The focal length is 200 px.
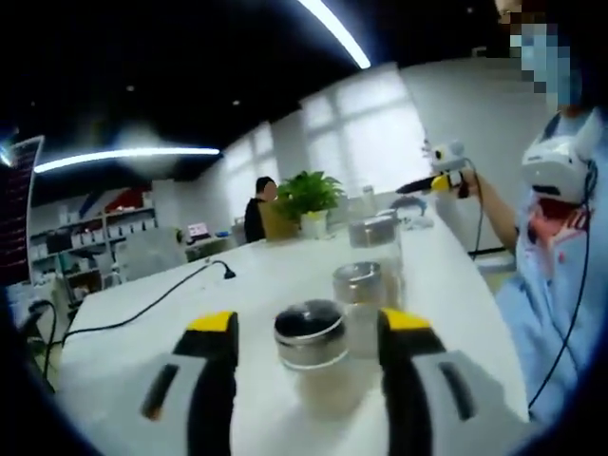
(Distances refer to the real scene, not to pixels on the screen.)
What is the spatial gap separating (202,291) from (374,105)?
279.2 cm

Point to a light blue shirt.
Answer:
(546, 304)

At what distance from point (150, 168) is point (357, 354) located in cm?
553.4

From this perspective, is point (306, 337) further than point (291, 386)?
No

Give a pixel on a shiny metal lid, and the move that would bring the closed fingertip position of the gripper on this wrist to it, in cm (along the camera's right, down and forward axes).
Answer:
[312,353], offset (0.4, 1.3, -4.0)

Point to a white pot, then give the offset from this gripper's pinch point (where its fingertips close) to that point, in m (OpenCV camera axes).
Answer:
(314, 226), offset (0.030, -0.045, 0.892)

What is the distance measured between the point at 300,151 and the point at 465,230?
265.7 centimetres

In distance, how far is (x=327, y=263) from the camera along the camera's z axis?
53.4 cm

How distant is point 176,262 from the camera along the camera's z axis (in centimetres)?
121.0

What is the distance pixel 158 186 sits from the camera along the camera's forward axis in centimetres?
396.5

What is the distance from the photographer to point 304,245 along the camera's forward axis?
0.890 m

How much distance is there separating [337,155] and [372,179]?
0.615m

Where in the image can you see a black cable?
[144,310]

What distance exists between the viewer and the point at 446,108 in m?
1.722

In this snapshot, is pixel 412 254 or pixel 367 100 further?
pixel 367 100

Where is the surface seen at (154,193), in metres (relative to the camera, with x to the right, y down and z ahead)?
(-3.931, -0.814, 3.853)

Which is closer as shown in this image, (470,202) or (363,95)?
(470,202)

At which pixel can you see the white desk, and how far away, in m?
(172, 323), 0.273 m

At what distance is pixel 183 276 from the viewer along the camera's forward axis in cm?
64.5

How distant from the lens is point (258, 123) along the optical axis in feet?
11.113

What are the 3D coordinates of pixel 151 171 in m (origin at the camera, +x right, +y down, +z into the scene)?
(-3.999, -1.367, 3.708)

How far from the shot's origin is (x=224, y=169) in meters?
4.195
